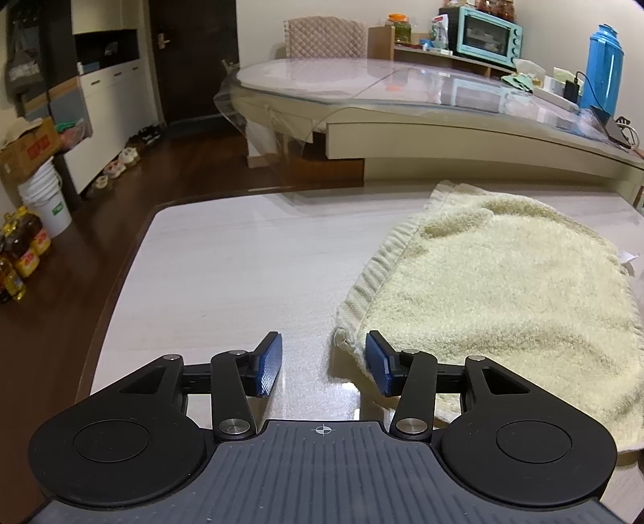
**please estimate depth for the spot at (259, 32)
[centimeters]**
The camera is 123.0 cm from the spot at (259, 32).

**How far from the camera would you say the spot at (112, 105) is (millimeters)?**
Depth: 1732 mm.

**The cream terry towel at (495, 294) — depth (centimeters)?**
The camera is 19.3 cm from the cream terry towel at (495, 294).

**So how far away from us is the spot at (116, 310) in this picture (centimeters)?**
Roughly 18.4 cm.

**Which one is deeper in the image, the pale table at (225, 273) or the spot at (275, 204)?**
Farther: the spot at (275, 204)

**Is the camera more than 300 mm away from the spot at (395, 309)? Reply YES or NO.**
NO

